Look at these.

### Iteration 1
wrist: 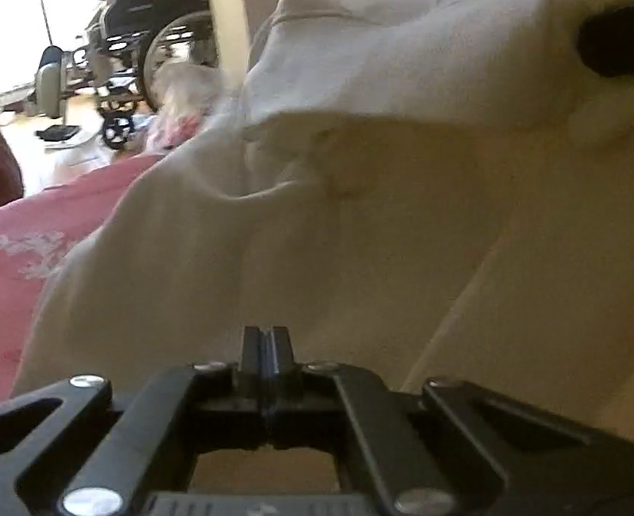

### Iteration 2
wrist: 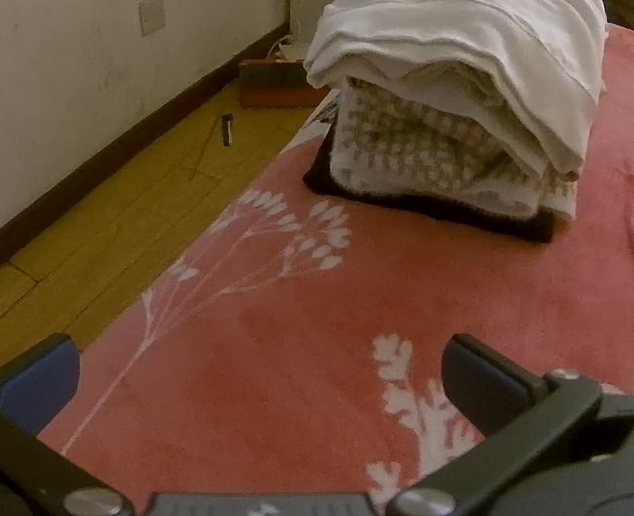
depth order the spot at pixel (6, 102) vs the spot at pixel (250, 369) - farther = The spot at pixel (6, 102).
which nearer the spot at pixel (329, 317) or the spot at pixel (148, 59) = The spot at pixel (329, 317).
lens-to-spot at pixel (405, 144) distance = 0.40m.
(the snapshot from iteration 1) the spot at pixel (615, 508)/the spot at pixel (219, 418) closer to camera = The spot at pixel (615, 508).
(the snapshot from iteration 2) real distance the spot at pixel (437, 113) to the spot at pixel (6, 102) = 0.91m.
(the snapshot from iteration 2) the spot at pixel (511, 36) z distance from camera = 0.34m.
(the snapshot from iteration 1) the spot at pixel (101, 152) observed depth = 1.94m.
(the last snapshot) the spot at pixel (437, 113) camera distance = 0.38m.
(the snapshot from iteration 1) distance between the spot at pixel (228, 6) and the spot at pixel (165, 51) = 0.45m.
